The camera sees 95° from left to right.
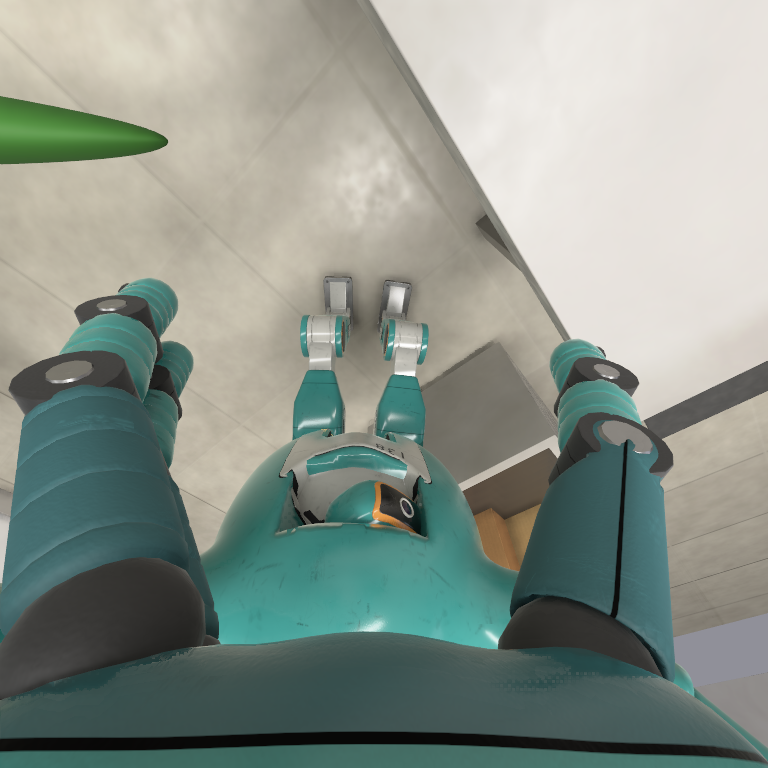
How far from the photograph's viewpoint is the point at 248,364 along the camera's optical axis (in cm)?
138.9

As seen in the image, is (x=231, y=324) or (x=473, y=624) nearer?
(x=473, y=624)

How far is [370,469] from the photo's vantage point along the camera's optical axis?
47.4 centimetres

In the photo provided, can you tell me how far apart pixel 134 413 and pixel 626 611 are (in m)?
0.08

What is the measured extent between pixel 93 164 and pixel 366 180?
78.0 cm

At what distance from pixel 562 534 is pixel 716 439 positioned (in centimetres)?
226.1

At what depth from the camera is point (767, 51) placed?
0.25 meters

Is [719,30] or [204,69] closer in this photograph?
[719,30]

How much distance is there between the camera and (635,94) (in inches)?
10.46

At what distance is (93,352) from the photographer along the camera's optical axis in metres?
0.07

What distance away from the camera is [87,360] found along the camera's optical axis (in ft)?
0.23

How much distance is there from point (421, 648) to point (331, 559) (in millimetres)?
334

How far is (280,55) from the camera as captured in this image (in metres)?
0.87

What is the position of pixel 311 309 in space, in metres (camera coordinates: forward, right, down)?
(1.261, -0.262, -0.269)

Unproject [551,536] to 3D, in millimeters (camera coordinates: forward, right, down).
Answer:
(62, 30, 27)

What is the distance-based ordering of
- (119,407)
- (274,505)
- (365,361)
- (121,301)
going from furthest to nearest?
(365,361)
(274,505)
(121,301)
(119,407)

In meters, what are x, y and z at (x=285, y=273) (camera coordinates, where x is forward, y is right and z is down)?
(1.185, -0.335, -0.375)

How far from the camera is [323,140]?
0.97 m

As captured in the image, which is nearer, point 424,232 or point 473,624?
point 473,624

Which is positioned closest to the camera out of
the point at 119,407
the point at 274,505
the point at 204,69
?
the point at 119,407

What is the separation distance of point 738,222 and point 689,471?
2.04 meters

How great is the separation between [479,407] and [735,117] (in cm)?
90.4

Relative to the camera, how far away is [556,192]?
0.30 meters
